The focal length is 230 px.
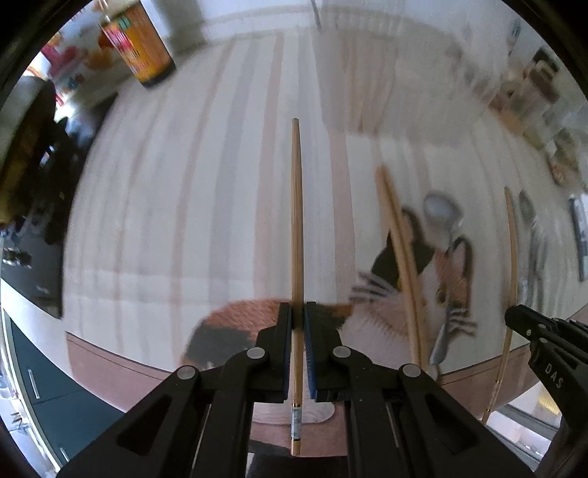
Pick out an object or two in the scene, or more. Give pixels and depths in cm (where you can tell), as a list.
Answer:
- wooden chopstick (297, 220)
- striped tablecloth (183, 205): 18.6 cm
- orange box (143, 48)

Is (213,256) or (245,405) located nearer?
(245,405)

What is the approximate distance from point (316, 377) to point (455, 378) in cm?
18.1

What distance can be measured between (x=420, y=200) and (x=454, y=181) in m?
0.053

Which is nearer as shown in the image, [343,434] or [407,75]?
[343,434]

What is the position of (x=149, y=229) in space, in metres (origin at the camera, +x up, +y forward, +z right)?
(0.020, 0.185, -0.141)

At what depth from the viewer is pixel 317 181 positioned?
18.2 centimetres

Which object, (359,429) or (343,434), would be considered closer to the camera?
(359,429)

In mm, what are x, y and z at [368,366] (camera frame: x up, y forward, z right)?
(-40, 67, 25)

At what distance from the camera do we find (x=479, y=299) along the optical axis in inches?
6.19

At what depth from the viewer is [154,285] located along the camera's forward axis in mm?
176

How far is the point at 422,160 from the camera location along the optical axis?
18.1 centimetres

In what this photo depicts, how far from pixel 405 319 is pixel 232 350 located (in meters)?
0.142

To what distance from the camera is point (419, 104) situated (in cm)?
19.2

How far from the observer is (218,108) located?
0.203 m

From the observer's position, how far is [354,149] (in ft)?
0.609

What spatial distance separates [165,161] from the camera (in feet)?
0.643

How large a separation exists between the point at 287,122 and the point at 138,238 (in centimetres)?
18.6
